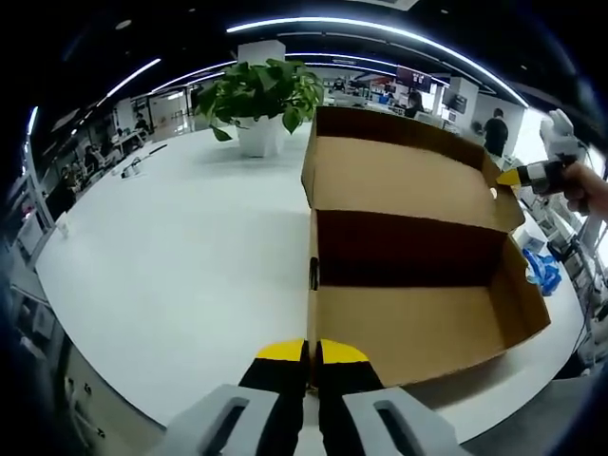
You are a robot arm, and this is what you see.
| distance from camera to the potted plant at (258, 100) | 35.8cm |
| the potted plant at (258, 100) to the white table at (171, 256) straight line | 38.2cm |
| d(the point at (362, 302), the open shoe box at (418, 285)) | 8.1cm |
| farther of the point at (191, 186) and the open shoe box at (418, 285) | The point at (191, 186) |
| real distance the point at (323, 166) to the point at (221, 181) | 30.2cm |
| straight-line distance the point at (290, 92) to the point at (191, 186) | 34.1cm |
